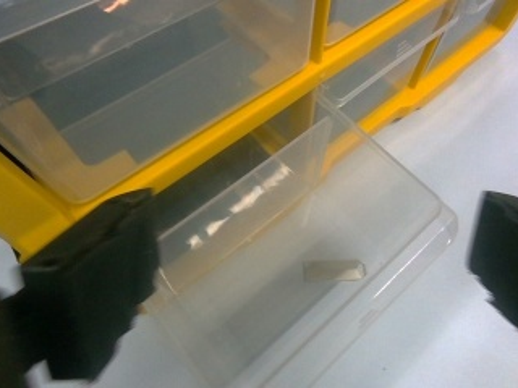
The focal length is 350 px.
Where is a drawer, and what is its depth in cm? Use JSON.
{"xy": [300, 251], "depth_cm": 24.2}
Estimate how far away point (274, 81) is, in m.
0.148
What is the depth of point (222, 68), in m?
0.122
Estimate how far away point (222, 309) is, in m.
0.223
